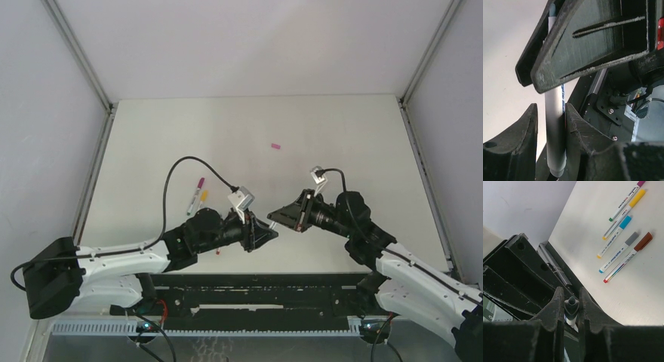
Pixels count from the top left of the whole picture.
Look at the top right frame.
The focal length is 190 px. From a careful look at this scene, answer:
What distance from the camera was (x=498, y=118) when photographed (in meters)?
0.278

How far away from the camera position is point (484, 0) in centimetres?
34.7

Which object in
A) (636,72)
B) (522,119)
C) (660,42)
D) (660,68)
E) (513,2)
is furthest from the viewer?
(513,2)

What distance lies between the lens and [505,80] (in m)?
0.309

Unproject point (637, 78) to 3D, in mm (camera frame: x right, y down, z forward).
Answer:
(119, -23, 375)

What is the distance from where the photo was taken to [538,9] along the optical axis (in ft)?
1.377

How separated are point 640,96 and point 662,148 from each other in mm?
422

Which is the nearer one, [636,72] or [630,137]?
[636,72]

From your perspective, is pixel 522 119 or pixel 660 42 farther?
pixel 660 42

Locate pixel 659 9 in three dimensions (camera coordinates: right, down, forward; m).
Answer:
(0.052, -0.050, 0.121)

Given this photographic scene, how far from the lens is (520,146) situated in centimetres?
7.1

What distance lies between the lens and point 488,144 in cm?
7.0

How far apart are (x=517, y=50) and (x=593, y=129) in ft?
0.947

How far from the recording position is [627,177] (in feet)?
0.117

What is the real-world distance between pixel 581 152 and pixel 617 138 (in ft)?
1.114

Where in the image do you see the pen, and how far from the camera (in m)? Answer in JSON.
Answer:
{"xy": [556, 147], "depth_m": 0.123}

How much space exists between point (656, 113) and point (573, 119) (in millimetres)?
444

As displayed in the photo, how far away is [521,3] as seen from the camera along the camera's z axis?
0.397 metres
